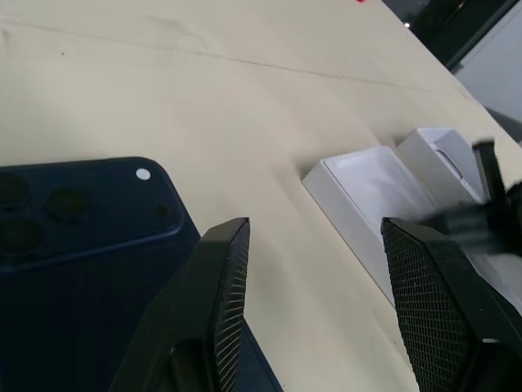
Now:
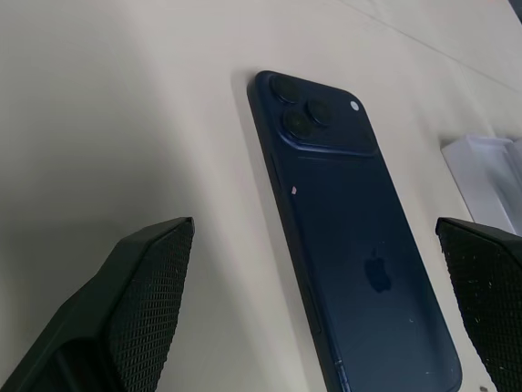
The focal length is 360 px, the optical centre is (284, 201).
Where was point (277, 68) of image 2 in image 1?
[22, 156]
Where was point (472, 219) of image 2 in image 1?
[352, 255]
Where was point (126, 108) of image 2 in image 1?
out of view
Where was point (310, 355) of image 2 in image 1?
out of view
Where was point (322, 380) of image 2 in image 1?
out of view
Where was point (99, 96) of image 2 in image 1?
out of view
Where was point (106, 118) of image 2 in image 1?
out of view
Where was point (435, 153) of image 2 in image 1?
[295, 189]
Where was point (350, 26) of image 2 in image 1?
[160, 72]
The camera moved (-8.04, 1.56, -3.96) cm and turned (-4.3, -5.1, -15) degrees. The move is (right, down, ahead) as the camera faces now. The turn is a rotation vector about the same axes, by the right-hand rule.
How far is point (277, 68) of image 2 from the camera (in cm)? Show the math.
Same point in image 1: (22, 156)
Lens distortion: too large to triangulate
Depth ≈ 18.9 cm
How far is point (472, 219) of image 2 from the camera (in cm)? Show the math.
Same point in image 1: (352, 255)
Lens distortion: small
With the camera's turn undone = (352, 255) rotated by (4.3, 5.1, 15) degrees = (372, 249)
Parallax in x = 372 - 472 = -100 px
Pixels from centre = 372 - 284 = 88 px
Depth = (focal length × move right - pixels from centre × move ahead) / parallax = (360 × (-8.04) - 88 × (-3.96)) / (-100) = (-2894.4 - (-348.48)) / (-100) = -2545.92 / (-100) = 25.5 cm
